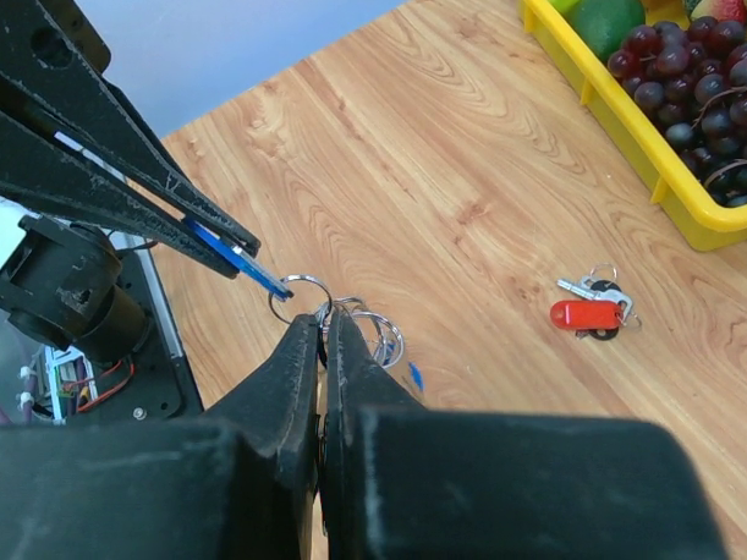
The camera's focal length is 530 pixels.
Input: How far do I shift left or right to line up with the red-headed key? In centimeters, please.
Output: 19.1 cm to the right
Input: What distance along the pointing axis separates the jaws from the red-headed key? In centimeters, please.
Output: 13.6 cm
